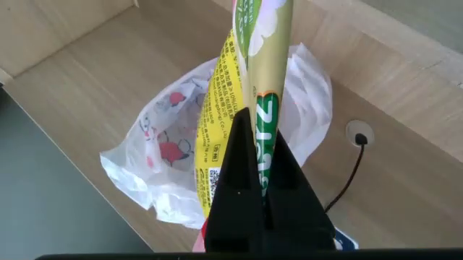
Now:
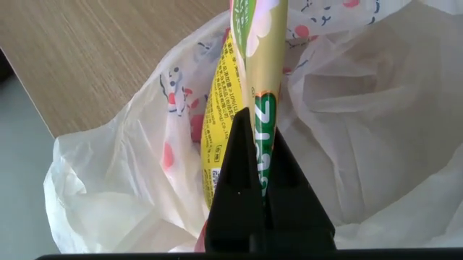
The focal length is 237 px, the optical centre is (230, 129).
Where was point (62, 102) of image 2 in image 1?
[75, 140]
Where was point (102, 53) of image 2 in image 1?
[97, 108]
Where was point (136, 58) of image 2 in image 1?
[120, 108]
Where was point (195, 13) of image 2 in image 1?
[153, 79]
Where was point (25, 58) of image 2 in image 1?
[44, 116]
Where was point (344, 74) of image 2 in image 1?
hidden
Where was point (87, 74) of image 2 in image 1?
[89, 121]
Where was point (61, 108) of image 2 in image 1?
[74, 143]
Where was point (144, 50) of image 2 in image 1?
[124, 103]
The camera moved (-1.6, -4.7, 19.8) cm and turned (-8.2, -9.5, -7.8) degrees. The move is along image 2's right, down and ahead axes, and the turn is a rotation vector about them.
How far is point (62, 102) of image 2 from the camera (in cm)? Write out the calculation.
In image 1: (75, 140)
Lens distortion: small
With the camera's turn undone = (75, 140) rotated by (8.2, 9.5, 7.8) degrees = (127, 90)
Parallax in x = 127 - 62 = 65 px
Pixels from centre = 127 - 230 = -103 px
Depth = (focal length · move right - pixels from centre · move ahead) / parallax = (237 · (-1.6) - (-103) · 19.8) / 65 = (-379.2 - (-2039.4)) / 65 = 1660.2 / 65 = 25.5 cm
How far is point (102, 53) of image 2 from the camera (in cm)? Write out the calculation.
In image 1: (97, 108)
Lens distortion: small
With the camera's turn undone = (97, 108) rotated by (8.2, 9.5, 7.8) degrees = (148, 61)
Parallax in x = 148 - 102 = 46 px
Pixels from centre = 148 - 230 = -82 px
Depth = (focal length · move right - pixels from centre · move ahead) / parallax = (237 · (-1.6) - (-82) · 19.8) / 46 = (-379.2 - (-1623.6)) / 46 = 1244.4 / 46 = 27.1 cm
